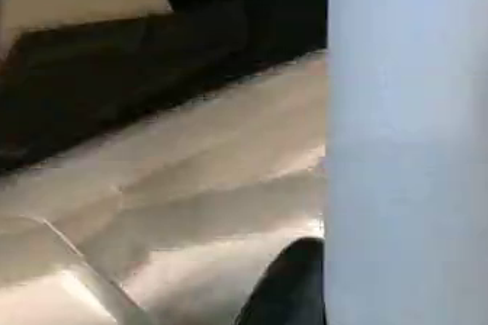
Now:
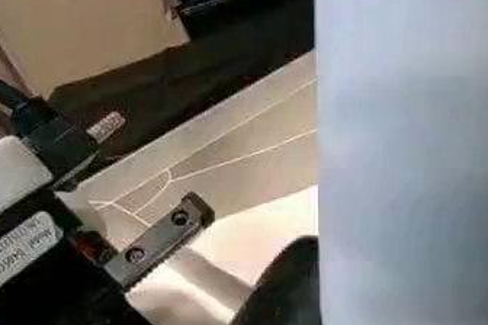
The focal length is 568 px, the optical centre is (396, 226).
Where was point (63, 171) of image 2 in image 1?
moved
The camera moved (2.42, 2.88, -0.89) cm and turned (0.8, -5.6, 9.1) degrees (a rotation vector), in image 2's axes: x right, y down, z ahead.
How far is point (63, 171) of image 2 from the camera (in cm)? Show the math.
Same point in image 1: it moved, so can't triangulate
Depth by eye ≈ 16.8 cm
